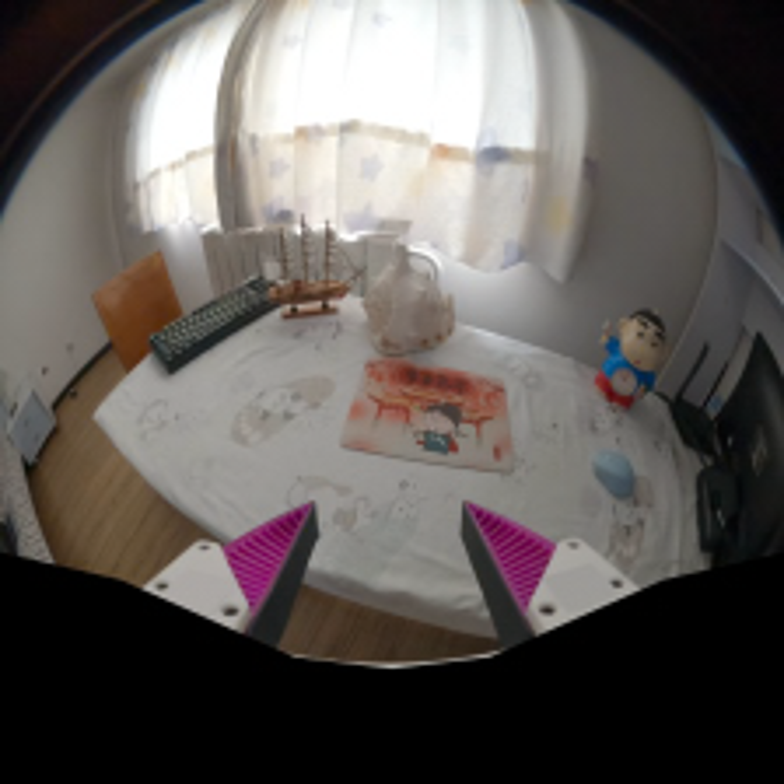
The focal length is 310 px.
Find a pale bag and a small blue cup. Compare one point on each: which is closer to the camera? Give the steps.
Pale bag: at (411, 302), depth ≈ 53.0 cm
Small blue cup: at (617, 467), depth ≈ 39.0 cm
Compare the depths: 39.0 < 53.0
Answer: small blue cup
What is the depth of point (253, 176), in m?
0.680
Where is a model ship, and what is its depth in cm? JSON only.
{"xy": [309, 292], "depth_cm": 61.1}
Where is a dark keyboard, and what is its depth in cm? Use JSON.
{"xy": [211, 327], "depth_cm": 55.1}
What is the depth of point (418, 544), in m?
0.342
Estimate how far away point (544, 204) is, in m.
0.602
